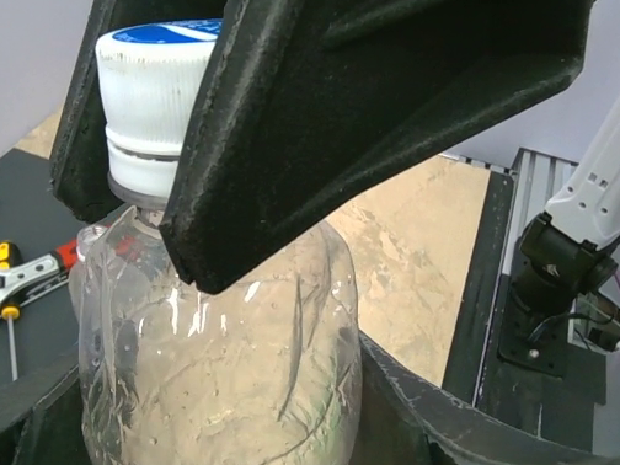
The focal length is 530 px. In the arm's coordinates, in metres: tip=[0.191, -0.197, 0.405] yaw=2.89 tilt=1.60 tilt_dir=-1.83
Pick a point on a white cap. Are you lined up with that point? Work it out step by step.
White cap: at (153, 57)
Where the gripper would land if it went straight down: (236, 334)
Offset right in the image ≈ -0.007 m
Offset up in the image ≈ -0.016 m (measured parallel to the ground, though from here the point appears above the landing spot)
Image right, in the arm's axes = (cos(yaw), sin(yaw)) = (cos(2.89), sin(2.89)) = (-0.969, 0.249)
Image up, in the arm's axes = (-sin(yaw), cos(yaw)) = (-0.249, -0.969)
Move = offset right × image right + offset up × image up = -0.007 × (-0.969, 0.249) + (-0.016) × (-0.249, -0.969) = (0.011, 0.014) m
Goal = tip + move = (0.191, -0.197) + (0.011, 0.014) = (0.202, -0.183) m
Length of the move = √(0.011² + 0.014²) = 0.018 m
Lined up (within 0.02 m)? 0.018 < 0.02, so yes
